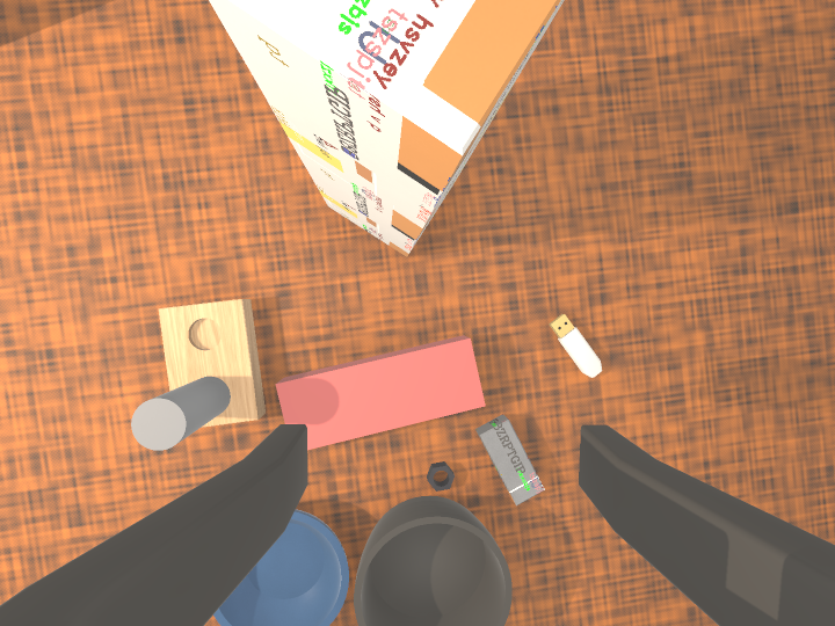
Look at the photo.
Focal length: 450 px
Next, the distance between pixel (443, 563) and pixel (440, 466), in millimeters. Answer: 68 mm
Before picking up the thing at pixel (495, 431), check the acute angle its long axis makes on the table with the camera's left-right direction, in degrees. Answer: 63 degrees
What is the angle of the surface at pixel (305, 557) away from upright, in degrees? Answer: 90 degrees
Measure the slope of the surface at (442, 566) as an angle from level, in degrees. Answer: 0 degrees
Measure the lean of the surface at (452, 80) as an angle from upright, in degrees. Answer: 90 degrees
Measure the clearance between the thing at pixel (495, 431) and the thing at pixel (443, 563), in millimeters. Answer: 25 mm
